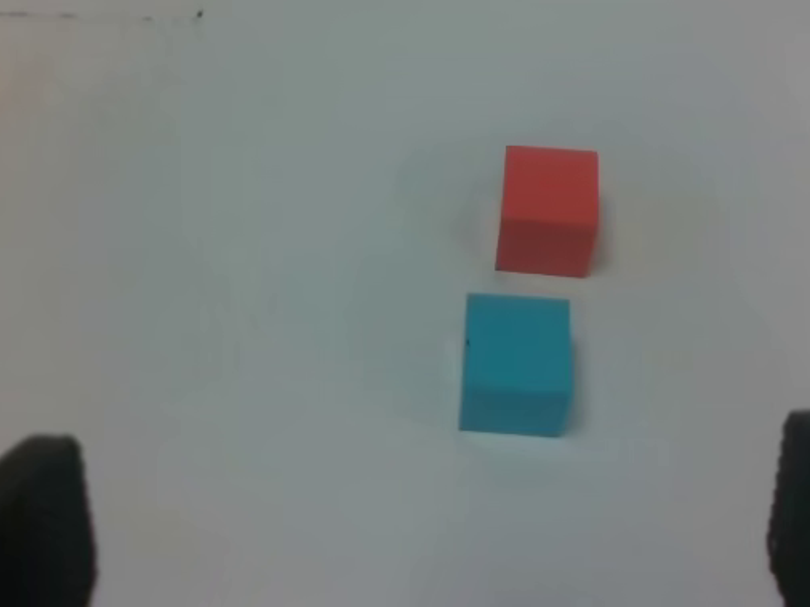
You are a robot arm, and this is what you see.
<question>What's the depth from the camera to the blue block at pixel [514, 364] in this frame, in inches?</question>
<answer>14 inches</answer>
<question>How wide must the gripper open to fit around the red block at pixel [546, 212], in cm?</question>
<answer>4 centimeters</answer>
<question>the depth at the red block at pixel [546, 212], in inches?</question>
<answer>15 inches</answer>
